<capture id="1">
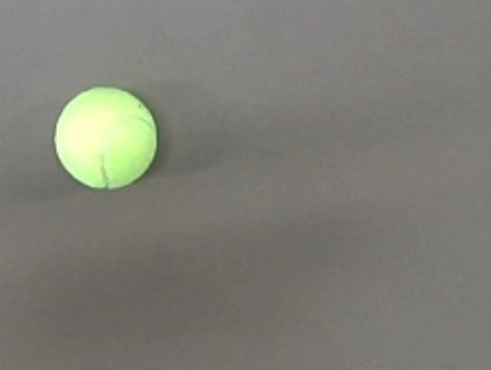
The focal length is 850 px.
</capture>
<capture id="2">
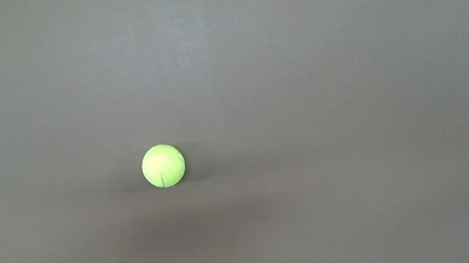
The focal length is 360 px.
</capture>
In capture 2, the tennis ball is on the left.
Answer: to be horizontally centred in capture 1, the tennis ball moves right.
